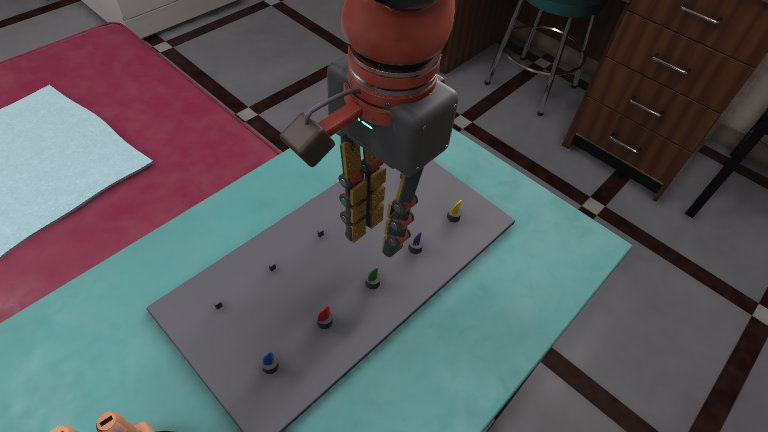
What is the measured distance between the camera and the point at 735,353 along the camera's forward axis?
1476mm

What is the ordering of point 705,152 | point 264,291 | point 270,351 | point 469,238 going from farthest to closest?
point 705,152
point 469,238
point 264,291
point 270,351

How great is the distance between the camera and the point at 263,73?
84.55 inches

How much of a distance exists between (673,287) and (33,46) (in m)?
2.63

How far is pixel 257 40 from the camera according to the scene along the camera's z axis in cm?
229.3

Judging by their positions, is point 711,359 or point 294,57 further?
point 294,57

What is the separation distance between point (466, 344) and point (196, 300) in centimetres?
31.1

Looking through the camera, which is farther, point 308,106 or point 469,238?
point 308,106

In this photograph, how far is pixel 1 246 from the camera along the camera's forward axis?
73.3 cm

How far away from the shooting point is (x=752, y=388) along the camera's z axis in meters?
1.41

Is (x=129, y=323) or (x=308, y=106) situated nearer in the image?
(x=129, y=323)

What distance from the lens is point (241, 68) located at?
2.16 m

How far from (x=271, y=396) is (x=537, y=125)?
177.9 centimetres

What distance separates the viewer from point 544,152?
1953mm

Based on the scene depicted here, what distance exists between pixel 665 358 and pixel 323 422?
4.222 feet

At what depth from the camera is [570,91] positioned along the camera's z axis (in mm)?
2202

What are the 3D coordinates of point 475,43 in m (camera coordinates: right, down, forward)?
(0.403, -0.760, 2.253)

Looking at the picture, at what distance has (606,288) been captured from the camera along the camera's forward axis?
1587mm

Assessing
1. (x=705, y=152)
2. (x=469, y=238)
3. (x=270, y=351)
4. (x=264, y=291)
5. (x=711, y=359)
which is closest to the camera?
(x=270, y=351)

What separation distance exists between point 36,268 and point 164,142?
0.29 meters

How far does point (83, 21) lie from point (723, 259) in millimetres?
2742

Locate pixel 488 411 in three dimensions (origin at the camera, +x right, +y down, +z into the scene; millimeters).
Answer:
(109, 204, 533)

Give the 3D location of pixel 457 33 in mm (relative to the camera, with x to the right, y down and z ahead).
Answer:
(300, -745, 2088)
